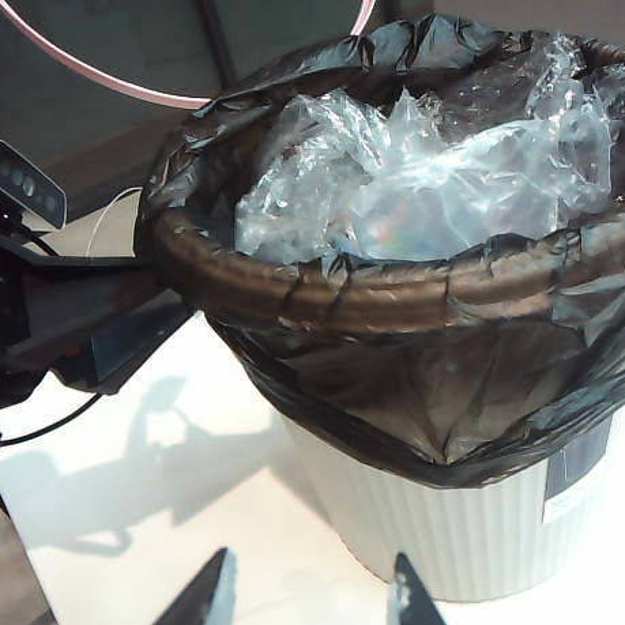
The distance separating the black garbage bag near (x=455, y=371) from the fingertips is 118 mm.
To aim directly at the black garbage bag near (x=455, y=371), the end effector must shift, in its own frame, down.
